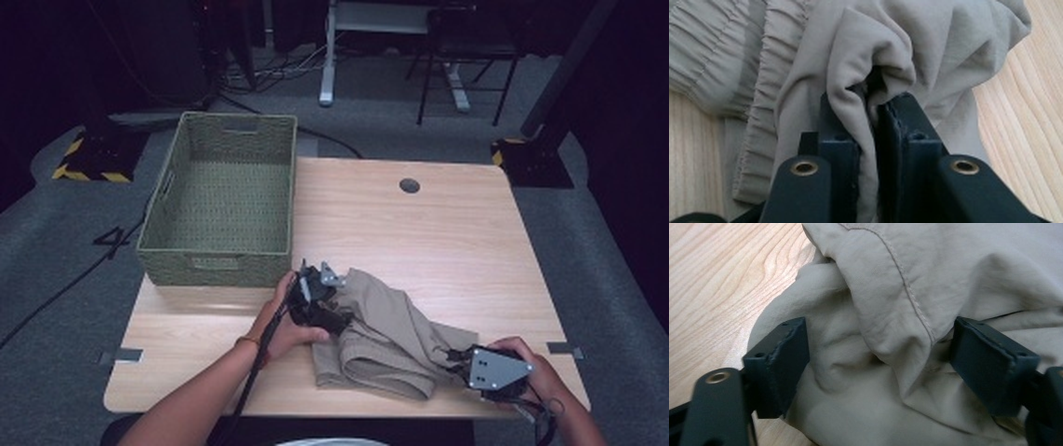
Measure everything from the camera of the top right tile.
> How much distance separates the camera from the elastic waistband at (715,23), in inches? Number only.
3.6
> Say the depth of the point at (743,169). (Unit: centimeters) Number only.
9.0
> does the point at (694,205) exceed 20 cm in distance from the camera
no
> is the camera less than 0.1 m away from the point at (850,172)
yes
